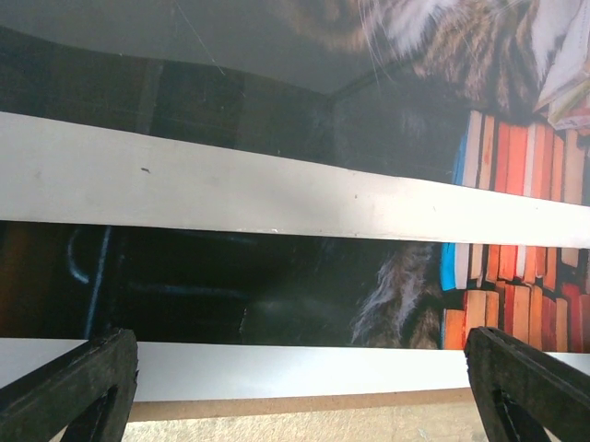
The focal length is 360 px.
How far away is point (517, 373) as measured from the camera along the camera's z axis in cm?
7.3

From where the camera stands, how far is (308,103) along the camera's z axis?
124 millimetres

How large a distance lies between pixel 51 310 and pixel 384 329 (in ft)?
0.366

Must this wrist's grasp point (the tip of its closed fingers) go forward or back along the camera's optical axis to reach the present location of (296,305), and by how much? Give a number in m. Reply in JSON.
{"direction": "forward", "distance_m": 0.028}

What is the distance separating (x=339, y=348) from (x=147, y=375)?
0.215ft

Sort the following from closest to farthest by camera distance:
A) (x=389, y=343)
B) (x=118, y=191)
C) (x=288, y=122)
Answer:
(x=118, y=191) → (x=288, y=122) → (x=389, y=343)

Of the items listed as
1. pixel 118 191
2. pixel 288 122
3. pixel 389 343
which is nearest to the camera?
pixel 118 191

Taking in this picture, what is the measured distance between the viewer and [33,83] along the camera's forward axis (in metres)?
0.088

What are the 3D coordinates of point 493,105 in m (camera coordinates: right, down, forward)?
(0.094, -0.056, 0.171)

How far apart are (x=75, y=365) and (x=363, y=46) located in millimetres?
133

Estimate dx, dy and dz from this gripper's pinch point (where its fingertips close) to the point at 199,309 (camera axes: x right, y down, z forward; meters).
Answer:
(-0.030, -0.007, 0.013)

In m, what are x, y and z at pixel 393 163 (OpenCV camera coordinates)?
(0.038, -0.023, 0.142)

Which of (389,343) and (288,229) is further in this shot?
(389,343)

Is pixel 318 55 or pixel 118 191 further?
pixel 318 55

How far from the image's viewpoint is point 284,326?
12.1 cm

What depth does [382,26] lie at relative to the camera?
5.44 inches

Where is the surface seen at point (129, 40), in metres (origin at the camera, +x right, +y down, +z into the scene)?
(-0.046, -0.050, 0.098)

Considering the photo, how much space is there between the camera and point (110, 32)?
95mm

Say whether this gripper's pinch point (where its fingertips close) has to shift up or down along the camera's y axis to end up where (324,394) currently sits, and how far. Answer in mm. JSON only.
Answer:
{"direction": "down", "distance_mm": 29}

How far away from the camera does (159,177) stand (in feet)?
0.334

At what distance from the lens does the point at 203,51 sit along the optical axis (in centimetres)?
10.7

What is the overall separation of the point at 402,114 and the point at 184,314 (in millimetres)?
110

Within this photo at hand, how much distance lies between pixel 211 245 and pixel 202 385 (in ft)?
0.142

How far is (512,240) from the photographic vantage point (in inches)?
7.04

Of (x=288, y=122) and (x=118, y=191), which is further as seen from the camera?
(x=288, y=122)

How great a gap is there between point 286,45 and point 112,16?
0.052 meters

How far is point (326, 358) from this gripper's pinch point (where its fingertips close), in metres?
0.039
